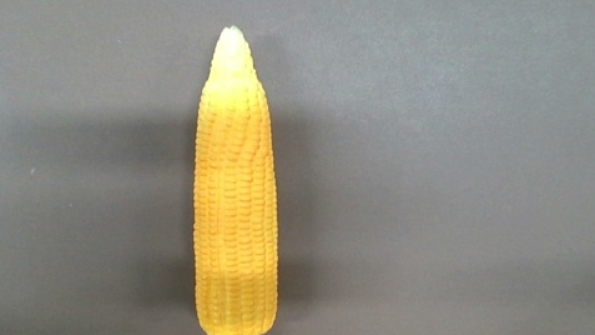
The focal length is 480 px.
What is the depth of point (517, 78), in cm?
28.8
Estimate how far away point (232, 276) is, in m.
0.280
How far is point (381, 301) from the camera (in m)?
0.328
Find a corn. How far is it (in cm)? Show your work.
Pixel: (235, 168)
Opposite edges: (195, 201), (276, 201)
Apparent size = 276 − 195 = 81 px
True size ≈ 4.7 cm
Distance = focal length × true size ÷ apparent size = 480 × 4.7 ÷ 81 = 27.9 cm
